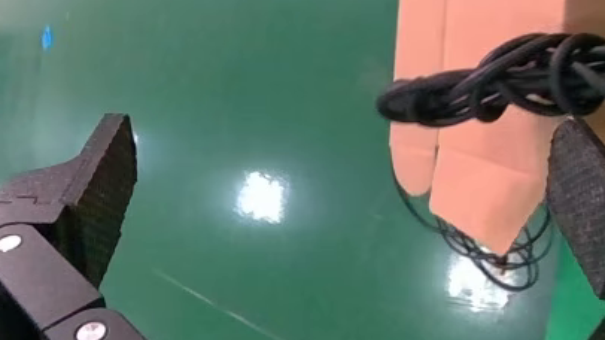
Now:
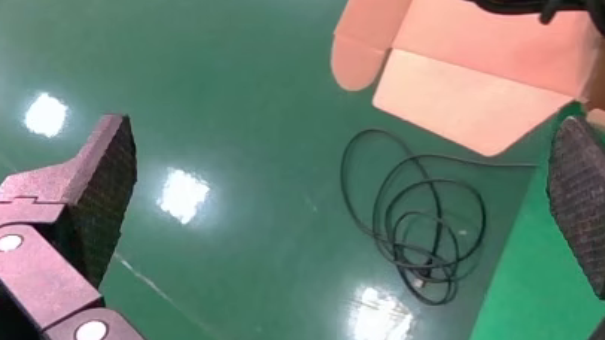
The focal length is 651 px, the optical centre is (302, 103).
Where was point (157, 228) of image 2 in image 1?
[233, 262]
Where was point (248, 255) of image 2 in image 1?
[324, 273]
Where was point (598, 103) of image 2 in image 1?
hidden
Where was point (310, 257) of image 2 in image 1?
[385, 263]
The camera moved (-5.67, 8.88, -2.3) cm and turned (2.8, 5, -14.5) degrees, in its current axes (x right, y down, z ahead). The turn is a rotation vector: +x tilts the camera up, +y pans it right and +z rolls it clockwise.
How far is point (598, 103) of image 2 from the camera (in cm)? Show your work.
In image 1: hidden, so can't triangulate
Estimated depth: about 35.4 cm
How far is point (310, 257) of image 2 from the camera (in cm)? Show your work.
In image 1: (385, 263)
Lens distortion: small
Without the rotation = (385, 263) rotated by (-2.8, -5, 14.5) degrees = (282, 305)
Shift in y = 305 - 257 = 48 px
Pixels from centre = 305 - 103 = 202 px
Depth = (focal length * move down - pixels from centre * move ahead) / shift = (651 * 8.88 - 202 * (-2.3)) / 48 = (5780.88 - (-464.6)) / 48 = 6245.48 / 48 = 130.1 cm
